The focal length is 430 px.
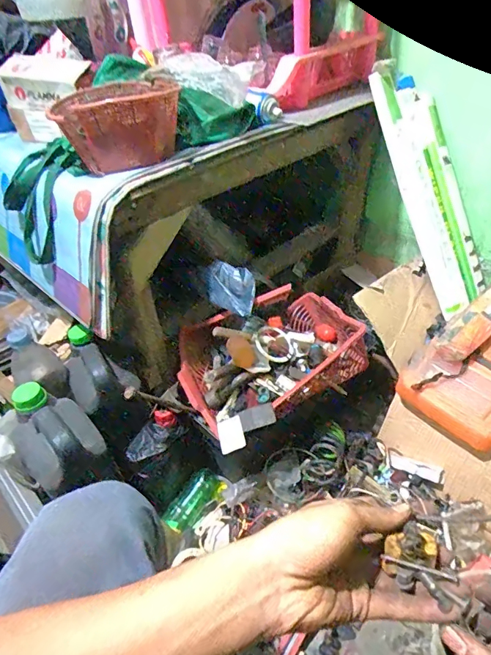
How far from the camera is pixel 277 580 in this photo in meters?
0.27

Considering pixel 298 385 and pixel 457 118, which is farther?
pixel 457 118

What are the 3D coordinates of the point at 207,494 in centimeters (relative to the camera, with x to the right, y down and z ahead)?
(-7.4, 32.7, 83.1)

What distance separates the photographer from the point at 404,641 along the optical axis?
0.65m

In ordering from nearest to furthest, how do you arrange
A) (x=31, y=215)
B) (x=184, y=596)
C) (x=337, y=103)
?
(x=184, y=596)
(x=31, y=215)
(x=337, y=103)

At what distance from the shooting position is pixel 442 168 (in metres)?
0.87

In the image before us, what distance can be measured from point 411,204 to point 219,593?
0.81m

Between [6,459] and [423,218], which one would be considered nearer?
[6,459]

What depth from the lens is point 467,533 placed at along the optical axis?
0.74 metres

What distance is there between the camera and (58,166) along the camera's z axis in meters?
0.70

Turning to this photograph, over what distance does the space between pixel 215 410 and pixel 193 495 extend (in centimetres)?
18.8

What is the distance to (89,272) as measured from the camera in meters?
0.66

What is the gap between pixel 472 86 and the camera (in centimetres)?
83.6

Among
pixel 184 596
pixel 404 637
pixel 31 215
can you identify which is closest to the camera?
pixel 184 596

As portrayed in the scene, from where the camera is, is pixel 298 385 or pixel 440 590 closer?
pixel 440 590

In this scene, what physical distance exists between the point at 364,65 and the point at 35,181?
64.3 centimetres

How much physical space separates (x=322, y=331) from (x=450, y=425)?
298mm

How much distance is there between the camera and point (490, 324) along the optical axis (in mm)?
773

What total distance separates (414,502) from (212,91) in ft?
2.62

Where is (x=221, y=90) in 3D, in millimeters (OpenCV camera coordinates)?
(-37, -371, 665)

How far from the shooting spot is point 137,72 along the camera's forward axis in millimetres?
717

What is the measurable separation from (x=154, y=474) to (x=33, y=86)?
0.74m

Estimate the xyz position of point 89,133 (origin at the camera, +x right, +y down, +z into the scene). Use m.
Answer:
(-0.223, -0.276, 0.606)
